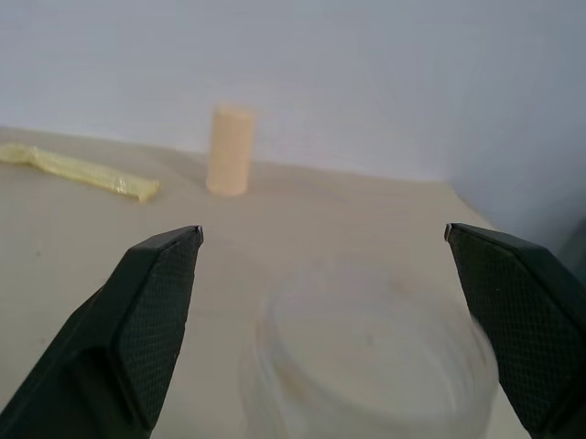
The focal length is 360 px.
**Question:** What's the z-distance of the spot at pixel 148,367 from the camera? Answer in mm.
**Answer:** 67

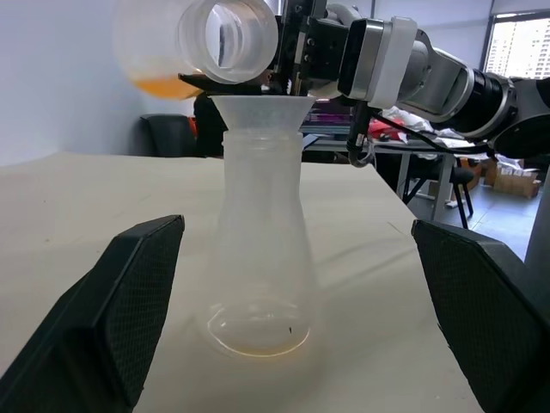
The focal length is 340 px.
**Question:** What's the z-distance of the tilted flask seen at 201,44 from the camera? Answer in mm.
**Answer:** 177

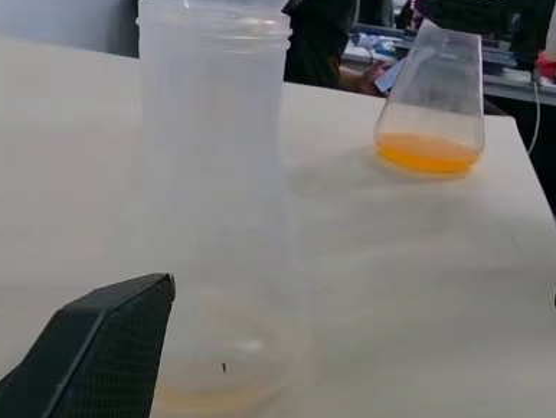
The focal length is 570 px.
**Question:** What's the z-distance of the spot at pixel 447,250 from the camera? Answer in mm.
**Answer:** 336

